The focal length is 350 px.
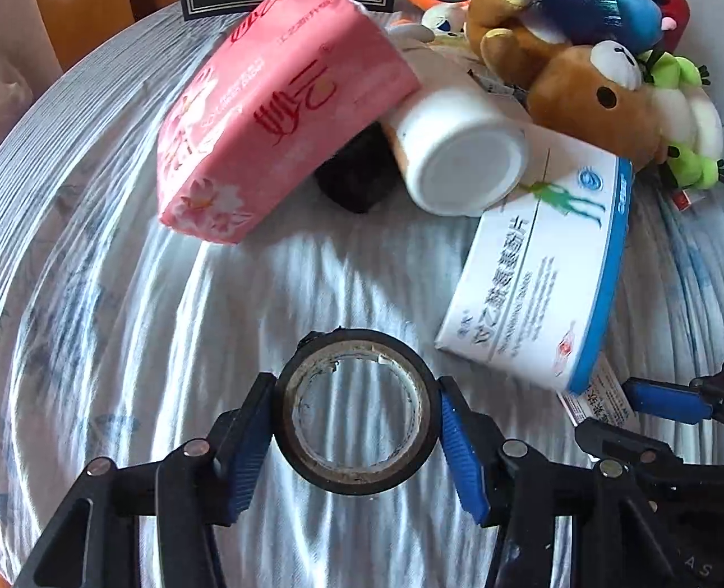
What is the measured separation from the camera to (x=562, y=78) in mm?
160

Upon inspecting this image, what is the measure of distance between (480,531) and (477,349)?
0.269ft

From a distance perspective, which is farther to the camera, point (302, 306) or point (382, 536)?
point (302, 306)

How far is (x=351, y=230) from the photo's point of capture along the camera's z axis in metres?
0.172

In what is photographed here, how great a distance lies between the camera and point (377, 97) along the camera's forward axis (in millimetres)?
109

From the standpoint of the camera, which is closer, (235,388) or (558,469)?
(558,469)

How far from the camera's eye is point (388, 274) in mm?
164

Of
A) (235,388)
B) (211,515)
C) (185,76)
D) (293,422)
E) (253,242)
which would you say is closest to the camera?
(211,515)

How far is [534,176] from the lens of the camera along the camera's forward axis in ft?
0.450

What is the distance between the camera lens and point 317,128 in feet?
0.368

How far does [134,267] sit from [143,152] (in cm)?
9.6

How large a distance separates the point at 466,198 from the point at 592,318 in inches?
2.90

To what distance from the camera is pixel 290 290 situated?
0.156 m

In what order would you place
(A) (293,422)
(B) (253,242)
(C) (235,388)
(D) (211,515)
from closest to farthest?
1. (D) (211,515)
2. (A) (293,422)
3. (C) (235,388)
4. (B) (253,242)

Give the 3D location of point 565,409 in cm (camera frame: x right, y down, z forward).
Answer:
(10.1, 5.7, 14.3)

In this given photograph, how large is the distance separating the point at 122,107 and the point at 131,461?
0.906ft

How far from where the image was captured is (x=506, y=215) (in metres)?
0.138

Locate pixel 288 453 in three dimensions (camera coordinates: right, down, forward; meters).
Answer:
(-0.024, 0.052, 0.102)

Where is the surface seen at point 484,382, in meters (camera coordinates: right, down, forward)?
(0.056, 0.040, 0.146)

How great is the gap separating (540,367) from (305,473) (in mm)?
100

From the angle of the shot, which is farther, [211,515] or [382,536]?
[382,536]

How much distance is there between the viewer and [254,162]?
115 mm

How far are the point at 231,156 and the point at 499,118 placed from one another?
98 millimetres
